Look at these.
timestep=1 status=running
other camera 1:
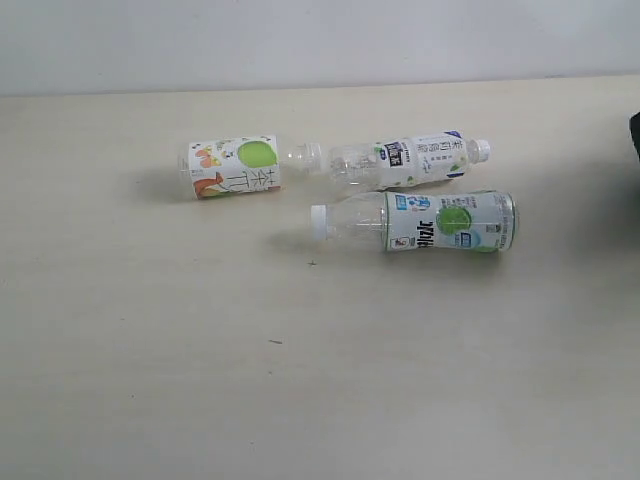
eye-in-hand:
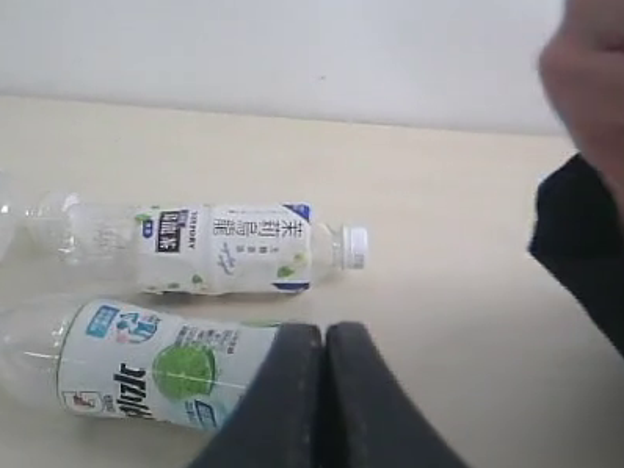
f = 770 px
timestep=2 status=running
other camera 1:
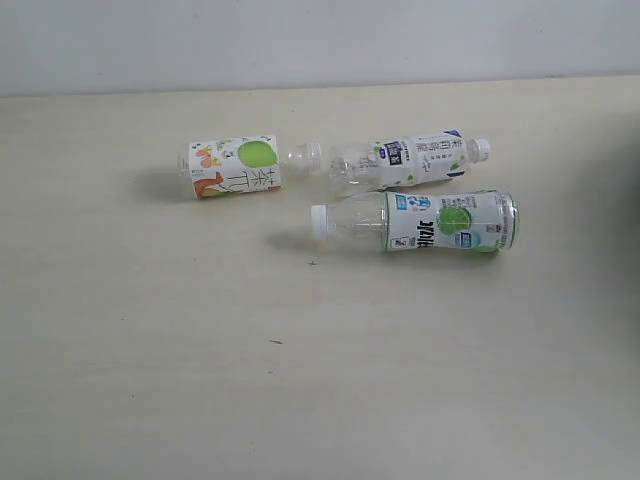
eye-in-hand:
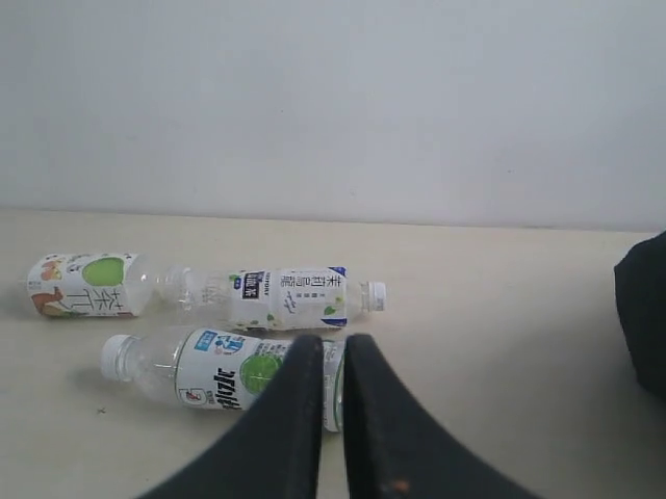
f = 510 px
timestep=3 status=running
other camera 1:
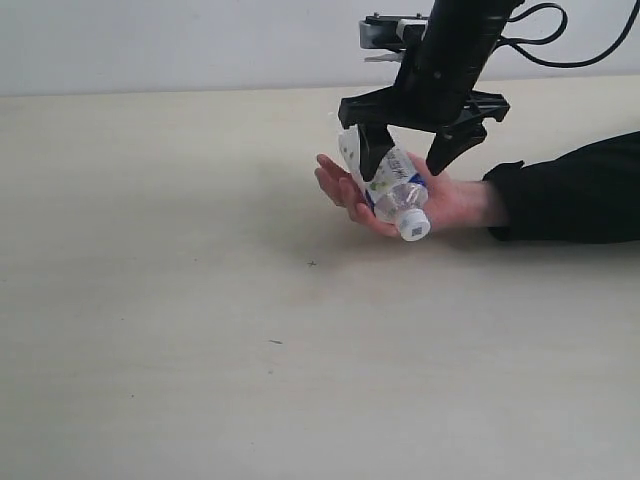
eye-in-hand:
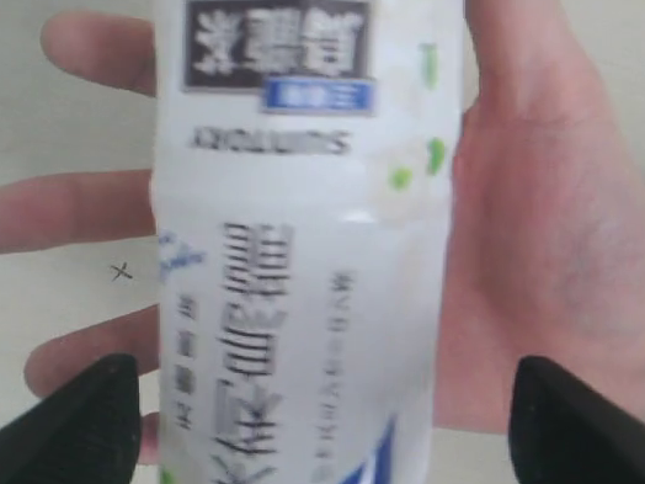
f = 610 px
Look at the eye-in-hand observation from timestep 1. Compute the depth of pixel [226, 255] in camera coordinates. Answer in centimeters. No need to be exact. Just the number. 53
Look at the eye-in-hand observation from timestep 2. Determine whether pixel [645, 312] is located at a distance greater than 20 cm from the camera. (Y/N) Y
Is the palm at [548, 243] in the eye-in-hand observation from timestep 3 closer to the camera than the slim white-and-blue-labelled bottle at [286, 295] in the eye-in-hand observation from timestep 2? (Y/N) Y
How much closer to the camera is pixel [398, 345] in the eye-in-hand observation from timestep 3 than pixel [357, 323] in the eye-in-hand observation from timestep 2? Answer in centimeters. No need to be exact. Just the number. 44
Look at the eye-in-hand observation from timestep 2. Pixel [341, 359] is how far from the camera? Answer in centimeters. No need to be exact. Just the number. 41
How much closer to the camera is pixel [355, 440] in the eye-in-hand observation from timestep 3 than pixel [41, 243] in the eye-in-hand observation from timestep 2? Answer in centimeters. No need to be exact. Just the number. 65
